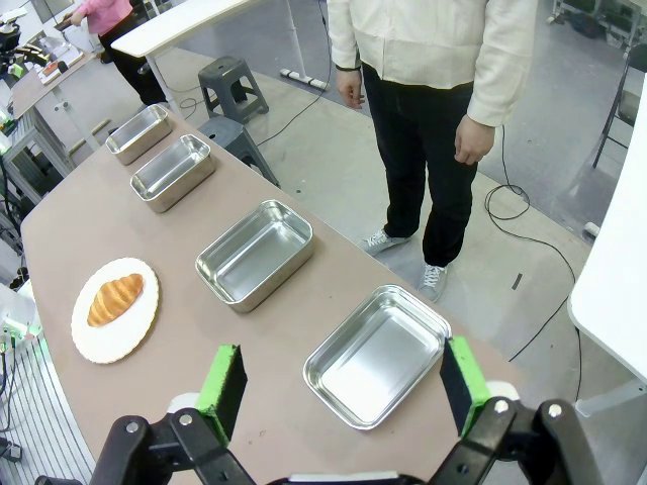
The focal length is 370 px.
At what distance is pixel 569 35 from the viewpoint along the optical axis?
251.5 centimetres

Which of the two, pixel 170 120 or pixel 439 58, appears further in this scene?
pixel 170 120

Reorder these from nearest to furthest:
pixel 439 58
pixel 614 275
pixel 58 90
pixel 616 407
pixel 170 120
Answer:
pixel 614 275, pixel 439 58, pixel 170 120, pixel 616 407, pixel 58 90

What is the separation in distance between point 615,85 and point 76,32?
578.9 cm

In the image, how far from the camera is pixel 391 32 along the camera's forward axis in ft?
2.214

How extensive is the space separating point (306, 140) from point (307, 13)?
7.187 ft

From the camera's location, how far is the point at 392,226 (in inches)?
60.81

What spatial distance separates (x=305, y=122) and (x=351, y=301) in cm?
193.4

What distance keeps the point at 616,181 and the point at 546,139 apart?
501 millimetres

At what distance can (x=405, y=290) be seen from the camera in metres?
0.491

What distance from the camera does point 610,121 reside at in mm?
1505

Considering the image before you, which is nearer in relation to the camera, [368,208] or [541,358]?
[541,358]

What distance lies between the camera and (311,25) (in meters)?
3.108

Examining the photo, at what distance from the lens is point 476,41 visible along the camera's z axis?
60.7cm

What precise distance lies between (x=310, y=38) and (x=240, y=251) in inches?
118.10

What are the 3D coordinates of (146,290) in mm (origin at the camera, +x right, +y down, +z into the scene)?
(-331, 74, 621)

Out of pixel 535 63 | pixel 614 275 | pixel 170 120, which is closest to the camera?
pixel 614 275

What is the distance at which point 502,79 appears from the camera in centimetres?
58.4

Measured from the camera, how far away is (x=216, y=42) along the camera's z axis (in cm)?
331.3

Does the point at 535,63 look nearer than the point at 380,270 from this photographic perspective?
No

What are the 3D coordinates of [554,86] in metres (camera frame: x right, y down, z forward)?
(1.694, -1.206, 2.111)

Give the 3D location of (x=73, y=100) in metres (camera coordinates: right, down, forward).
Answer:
(-3.048, -1.823, 3.423)

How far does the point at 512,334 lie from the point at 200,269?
4.149ft
